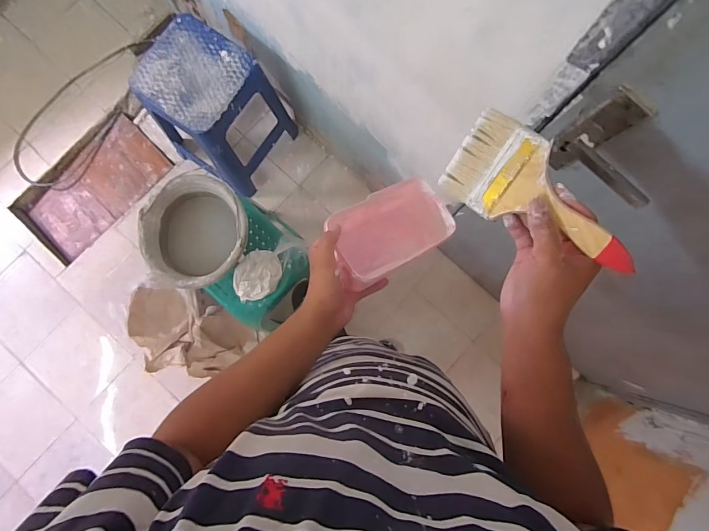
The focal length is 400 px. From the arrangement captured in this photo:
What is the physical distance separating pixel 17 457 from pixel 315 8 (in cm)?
176.3

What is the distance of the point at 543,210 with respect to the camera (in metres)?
0.383

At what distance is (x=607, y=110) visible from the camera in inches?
19.31

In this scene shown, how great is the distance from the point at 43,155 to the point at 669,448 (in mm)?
2373

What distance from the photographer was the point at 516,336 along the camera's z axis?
399 mm

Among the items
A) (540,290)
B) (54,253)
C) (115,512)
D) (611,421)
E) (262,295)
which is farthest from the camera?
(54,253)

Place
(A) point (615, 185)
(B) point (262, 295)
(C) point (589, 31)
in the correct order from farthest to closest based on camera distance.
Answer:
(B) point (262, 295) > (A) point (615, 185) > (C) point (589, 31)

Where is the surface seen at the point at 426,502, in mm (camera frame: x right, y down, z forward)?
(48, 160, 269)

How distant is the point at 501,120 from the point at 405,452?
329 millimetres

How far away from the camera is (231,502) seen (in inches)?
8.98

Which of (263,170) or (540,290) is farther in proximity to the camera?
(263,170)

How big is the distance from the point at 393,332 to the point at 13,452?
143.7 centimetres

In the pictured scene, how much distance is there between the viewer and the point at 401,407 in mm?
380

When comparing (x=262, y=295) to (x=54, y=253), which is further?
(x=54, y=253)

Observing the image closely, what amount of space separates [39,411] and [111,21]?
1536 mm

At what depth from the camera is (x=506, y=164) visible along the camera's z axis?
0.407 metres

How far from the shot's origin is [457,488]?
0.288 meters

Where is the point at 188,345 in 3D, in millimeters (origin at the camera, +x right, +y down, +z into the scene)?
(-469, 228, 1131)

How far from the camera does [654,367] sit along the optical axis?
3.469 feet

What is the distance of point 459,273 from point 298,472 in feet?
4.380

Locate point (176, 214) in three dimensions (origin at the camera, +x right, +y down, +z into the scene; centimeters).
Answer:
(-43.7, -12.6, 98.0)

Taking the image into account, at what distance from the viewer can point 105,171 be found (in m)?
1.615

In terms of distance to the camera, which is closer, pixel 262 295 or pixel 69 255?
pixel 262 295
